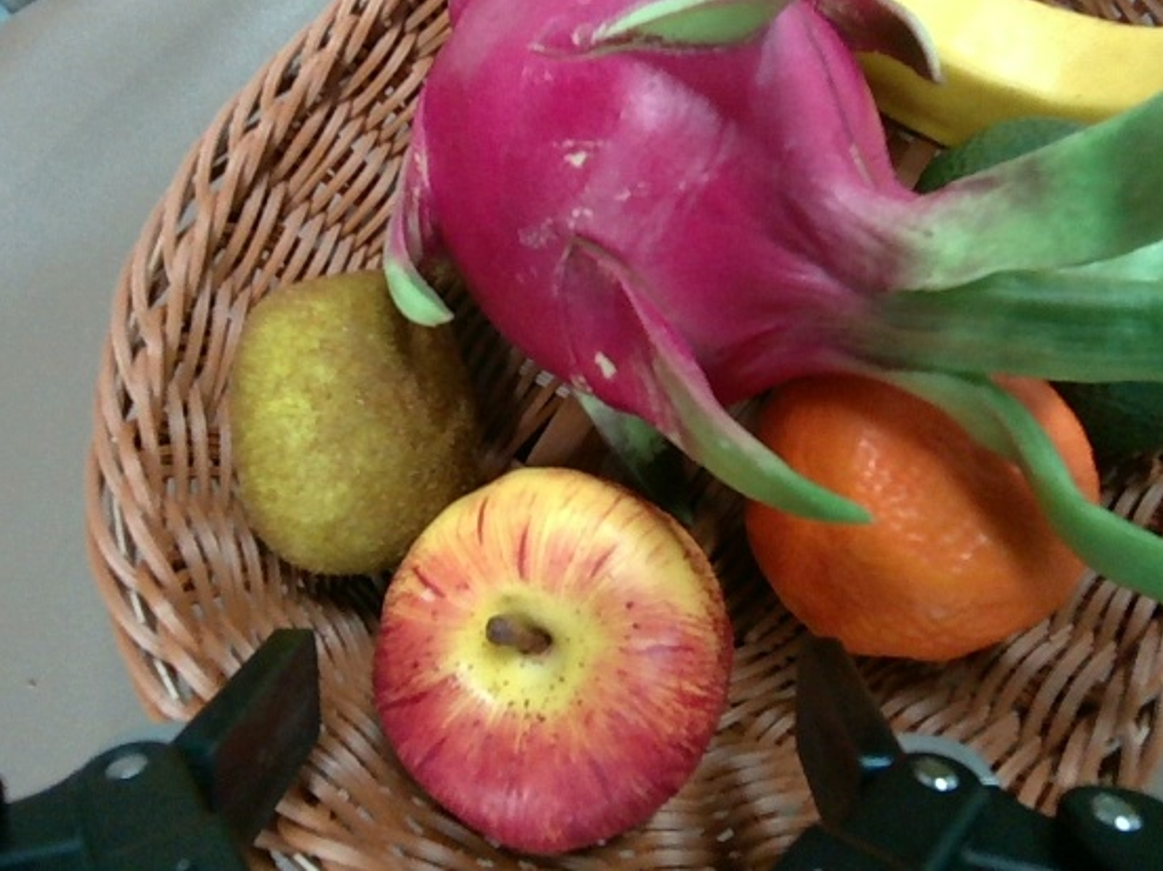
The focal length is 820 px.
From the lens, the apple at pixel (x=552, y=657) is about 5.9 inches away.
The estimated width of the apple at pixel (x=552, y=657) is 2.6 inches.
